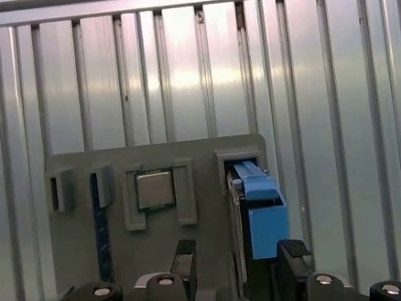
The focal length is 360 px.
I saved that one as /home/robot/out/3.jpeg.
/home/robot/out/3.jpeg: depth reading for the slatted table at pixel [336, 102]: 0.36 metres
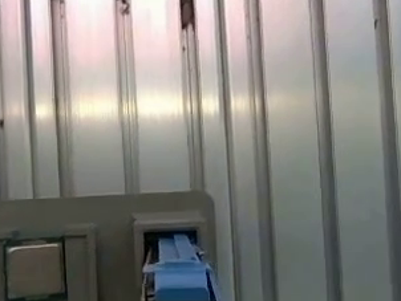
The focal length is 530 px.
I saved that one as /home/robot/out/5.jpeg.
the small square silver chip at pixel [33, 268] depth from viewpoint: 0.30 metres
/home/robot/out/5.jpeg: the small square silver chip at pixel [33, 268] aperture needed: 0.03 metres
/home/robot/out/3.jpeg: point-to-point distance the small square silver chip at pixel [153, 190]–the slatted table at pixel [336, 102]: 0.19 metres
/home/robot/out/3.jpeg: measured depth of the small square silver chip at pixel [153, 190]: 0.33 metres
